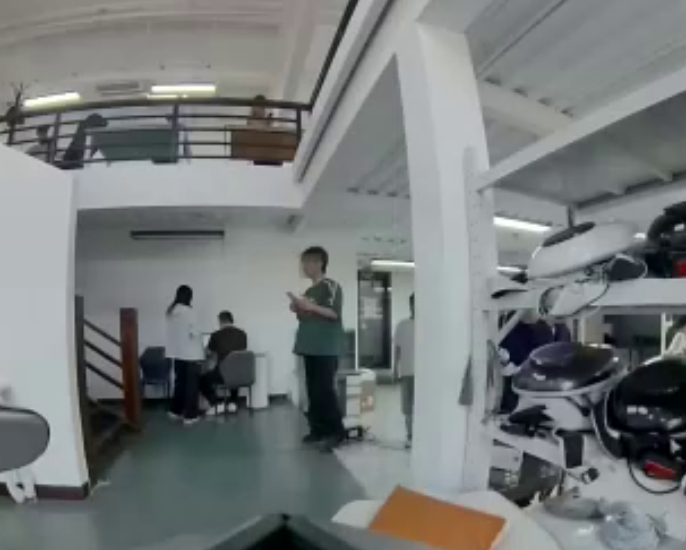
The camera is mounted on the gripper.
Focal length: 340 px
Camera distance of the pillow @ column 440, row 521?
0.82 metres.
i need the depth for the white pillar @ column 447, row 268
1.21 metres.
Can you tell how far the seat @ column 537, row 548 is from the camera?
0.67 metres.
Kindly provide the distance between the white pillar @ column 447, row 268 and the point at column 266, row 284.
3.52 metres.
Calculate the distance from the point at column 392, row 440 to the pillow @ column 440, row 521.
3.06 metres.
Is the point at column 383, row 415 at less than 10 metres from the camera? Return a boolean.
True
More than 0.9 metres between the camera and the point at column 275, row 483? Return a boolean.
True
